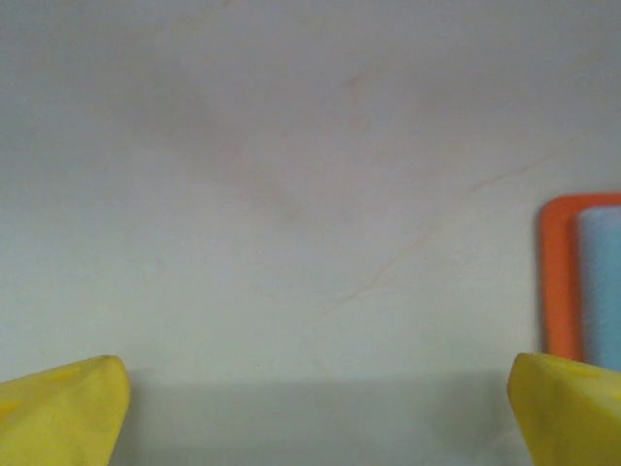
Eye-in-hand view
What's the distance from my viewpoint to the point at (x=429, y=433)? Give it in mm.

approx. 105 millimetres

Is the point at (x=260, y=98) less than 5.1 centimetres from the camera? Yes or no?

no

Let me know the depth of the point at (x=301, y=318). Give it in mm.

approx. 105 millimetres

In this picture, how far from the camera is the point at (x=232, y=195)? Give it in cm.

approx. 10.5 centimetres

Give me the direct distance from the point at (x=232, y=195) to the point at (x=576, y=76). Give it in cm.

approx. 10.4 centimetres

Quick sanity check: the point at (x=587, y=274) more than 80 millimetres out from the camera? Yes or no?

yes

